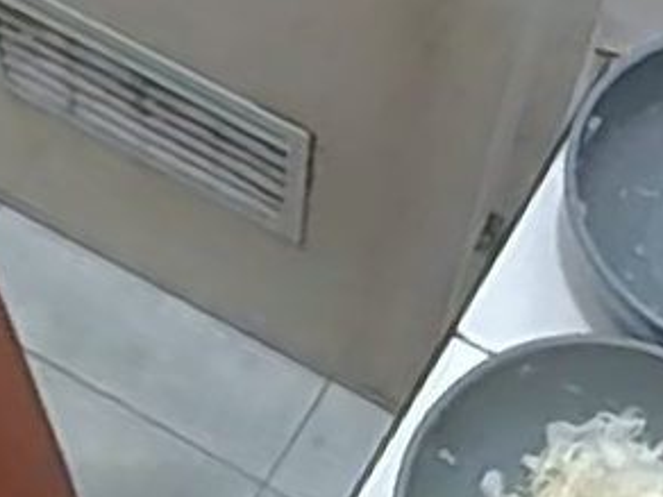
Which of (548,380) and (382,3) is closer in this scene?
(548,380)

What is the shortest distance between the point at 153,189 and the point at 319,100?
0.276 m

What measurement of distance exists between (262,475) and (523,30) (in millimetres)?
692

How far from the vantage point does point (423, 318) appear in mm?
1307

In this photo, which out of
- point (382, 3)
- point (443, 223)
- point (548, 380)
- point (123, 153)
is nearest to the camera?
point (548, 380)

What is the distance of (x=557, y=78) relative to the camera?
987mm

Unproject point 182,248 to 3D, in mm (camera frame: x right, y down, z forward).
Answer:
(-137, 0, 1460)

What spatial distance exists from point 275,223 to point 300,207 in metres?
0.044

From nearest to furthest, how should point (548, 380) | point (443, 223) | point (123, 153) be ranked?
point (548, 380)
point (443, 223)
point (123, 153)

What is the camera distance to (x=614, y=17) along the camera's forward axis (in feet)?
2.547

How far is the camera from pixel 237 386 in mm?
1559

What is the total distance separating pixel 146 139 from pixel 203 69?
147 mm

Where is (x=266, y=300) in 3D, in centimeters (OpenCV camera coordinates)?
(-5.8, 4.7, 142.8)

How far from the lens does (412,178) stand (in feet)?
3.860

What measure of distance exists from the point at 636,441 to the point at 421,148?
1.669 feet

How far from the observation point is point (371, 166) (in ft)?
3.918

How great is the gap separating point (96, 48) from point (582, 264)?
69.6cm

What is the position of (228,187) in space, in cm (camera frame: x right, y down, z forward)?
(-8.7, -5.1, 133.6)

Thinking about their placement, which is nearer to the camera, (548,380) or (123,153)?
(548,380)

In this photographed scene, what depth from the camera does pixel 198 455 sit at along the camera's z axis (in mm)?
1547

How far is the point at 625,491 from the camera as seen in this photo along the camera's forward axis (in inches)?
24.79

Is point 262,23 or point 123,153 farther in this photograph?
point 123,153

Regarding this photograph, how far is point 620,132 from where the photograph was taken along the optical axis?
28.01 inches
